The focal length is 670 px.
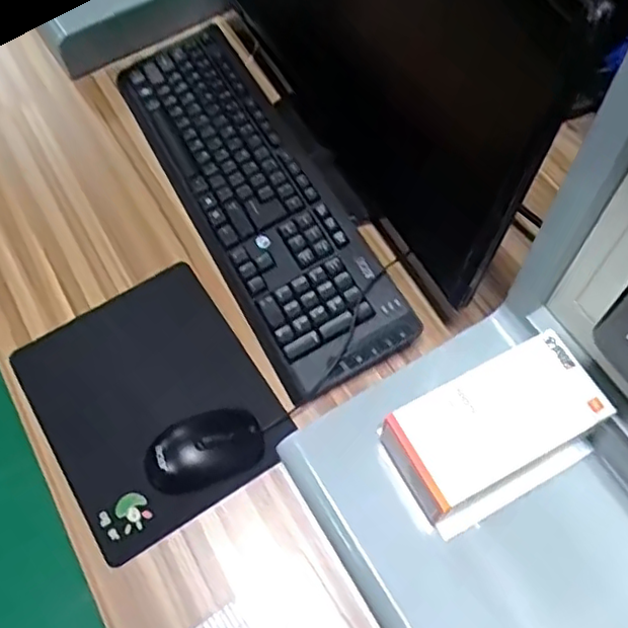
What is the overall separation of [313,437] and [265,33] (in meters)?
0.48

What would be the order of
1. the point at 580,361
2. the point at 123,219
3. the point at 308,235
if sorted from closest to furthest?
the point at 580,361, the point at 308,235, the point at 123,219

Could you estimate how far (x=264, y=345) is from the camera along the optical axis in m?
0.66

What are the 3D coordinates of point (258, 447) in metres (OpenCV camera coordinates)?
(-0.051, 0.122, 0.615)

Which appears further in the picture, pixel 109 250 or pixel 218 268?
pixel 109 250

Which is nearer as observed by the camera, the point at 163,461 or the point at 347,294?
the point at 163,461

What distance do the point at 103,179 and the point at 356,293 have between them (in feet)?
1.09

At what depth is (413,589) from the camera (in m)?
0.61

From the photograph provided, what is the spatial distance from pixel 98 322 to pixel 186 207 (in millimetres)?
161

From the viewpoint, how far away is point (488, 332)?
0.61 metres

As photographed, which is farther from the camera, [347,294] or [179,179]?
[179,179]

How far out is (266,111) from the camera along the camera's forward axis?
77.8 cm

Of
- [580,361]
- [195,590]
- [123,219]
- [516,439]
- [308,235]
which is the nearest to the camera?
[516,439]

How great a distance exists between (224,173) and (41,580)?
41.03 inches

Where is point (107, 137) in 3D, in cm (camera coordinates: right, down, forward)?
(-24.0, -20.6, 78.0)

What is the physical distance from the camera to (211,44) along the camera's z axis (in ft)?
2.83

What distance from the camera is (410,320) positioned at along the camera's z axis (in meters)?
0.65

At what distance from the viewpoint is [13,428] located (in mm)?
1234

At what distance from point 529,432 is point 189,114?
534 mm

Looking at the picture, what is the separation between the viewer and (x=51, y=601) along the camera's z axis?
4.553 ft

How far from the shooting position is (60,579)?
137.4 cm

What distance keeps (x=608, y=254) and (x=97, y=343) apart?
0.51 m

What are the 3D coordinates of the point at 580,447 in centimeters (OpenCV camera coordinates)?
(22.1, 11.1, 55.6)
